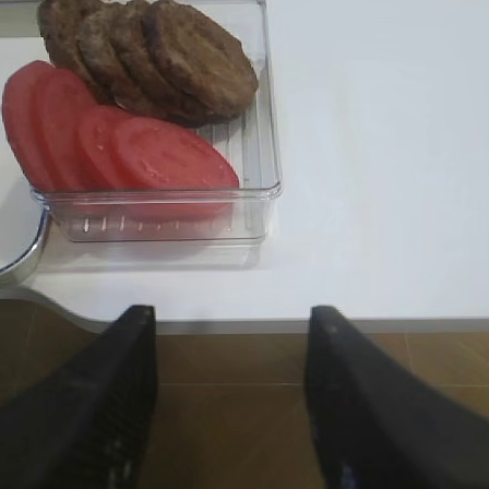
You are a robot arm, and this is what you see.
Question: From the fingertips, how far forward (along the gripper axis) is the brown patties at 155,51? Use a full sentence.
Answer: Along the gripper's pointing direction, the brown patties at 155,51 lie ahead of the fingertips by 24.2 centimetres.

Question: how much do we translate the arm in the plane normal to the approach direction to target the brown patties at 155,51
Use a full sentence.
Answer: To line the gripper up with the brown patties at 155,51, it should move 4.6 centimetres left and 5.2 centimetres up.

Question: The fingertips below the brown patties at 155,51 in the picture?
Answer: Yes.

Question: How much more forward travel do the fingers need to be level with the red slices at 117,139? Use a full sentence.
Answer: The forward offset of the red slices at 117,139 from the gripper's fingertips along the approach axis is 19.5 centimetres.

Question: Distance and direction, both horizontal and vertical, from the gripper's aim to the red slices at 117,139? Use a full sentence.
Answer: The horizontal and vertical correction to target the red slices at 117,139 is 6.4 centimetres left and 0.8 centimetres up.

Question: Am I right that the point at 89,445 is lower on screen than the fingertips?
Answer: Yes.

